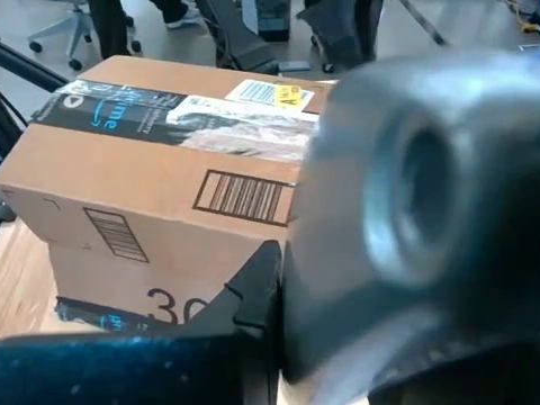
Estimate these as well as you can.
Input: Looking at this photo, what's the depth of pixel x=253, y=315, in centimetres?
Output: It's 6.3 cm away.
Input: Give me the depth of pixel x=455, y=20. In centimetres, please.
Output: 270.2 cm or so.
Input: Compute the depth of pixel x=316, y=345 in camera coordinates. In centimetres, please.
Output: Around 7.2 cm.
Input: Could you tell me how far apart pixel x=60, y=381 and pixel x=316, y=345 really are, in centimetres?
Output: It comes to 4.9 cm.
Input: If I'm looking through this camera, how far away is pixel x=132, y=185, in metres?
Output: The depth is 0.179 m.
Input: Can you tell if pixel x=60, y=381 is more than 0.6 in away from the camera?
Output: yes
